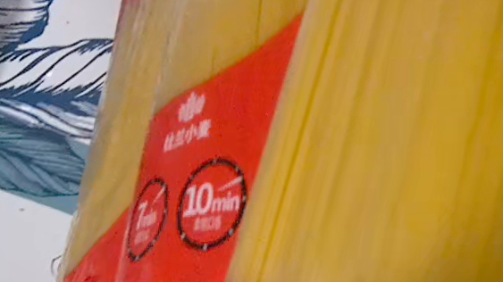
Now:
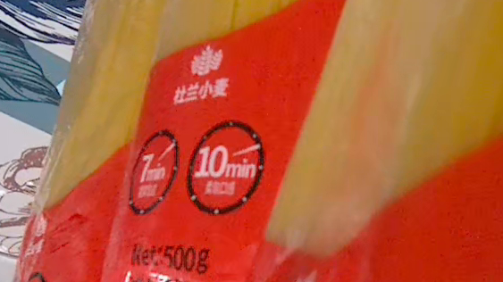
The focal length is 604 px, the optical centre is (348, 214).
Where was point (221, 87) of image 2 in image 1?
[204, 129]
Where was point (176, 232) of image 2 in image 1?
[168, 272]
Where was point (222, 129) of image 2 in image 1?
[207, 167]
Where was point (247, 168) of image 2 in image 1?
[231, 200]
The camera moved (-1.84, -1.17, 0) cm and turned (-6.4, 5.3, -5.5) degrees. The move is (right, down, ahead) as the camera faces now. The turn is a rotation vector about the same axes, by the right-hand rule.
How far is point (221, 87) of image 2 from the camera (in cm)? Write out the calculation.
In image 1: (204, 129)
Lens distortion: small, but non-square pixels can throw off triangulation
Depth ≈ 14.3 cm
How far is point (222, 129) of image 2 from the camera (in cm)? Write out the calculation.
In image 1: (207, 167)
Lens distortion: small, but non-square pixels can throw off triangulation
Depth ≈ 13.9 cm
